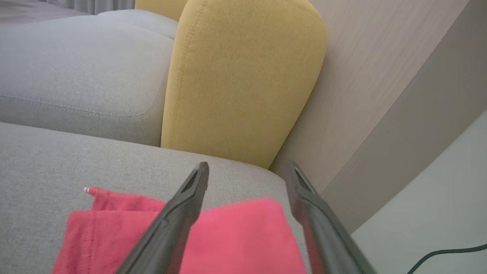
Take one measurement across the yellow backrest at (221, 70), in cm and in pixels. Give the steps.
Real size ≈ 29.7 cm
Edges: (171, 60), (311, 89)
Size in the image = √((311 − 171)² + (89 − 60)²) = 143 px
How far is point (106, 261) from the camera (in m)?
0.145
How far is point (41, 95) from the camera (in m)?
0.366
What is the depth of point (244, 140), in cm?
44.6
